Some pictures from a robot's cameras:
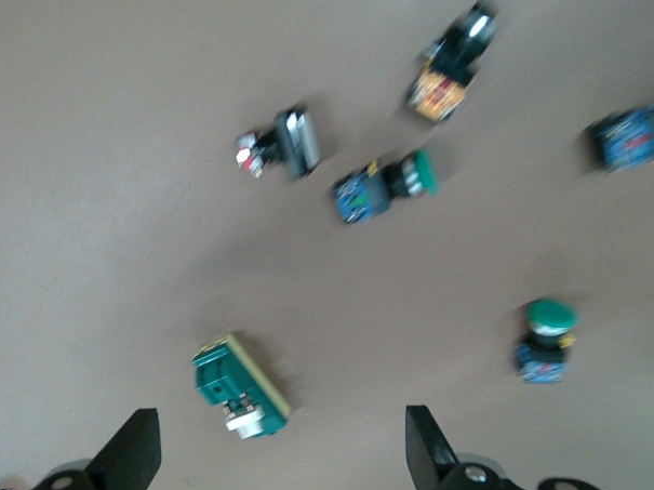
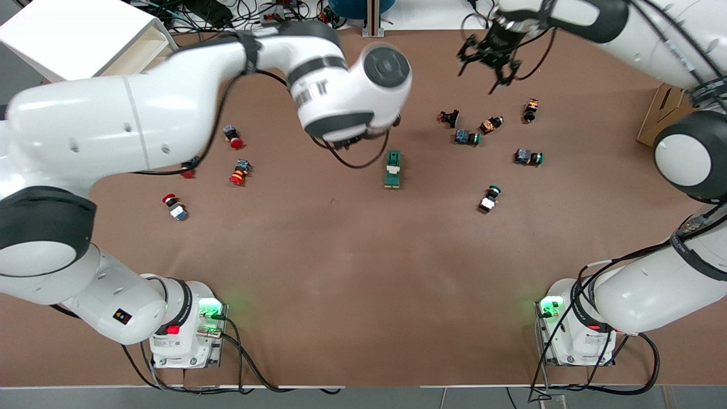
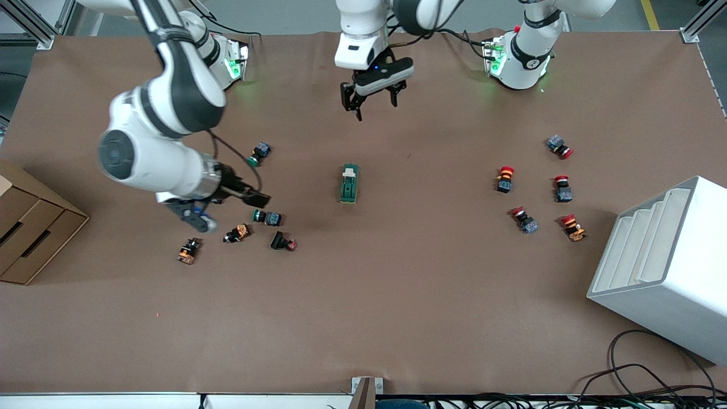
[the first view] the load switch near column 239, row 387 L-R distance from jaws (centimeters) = 5.8 left
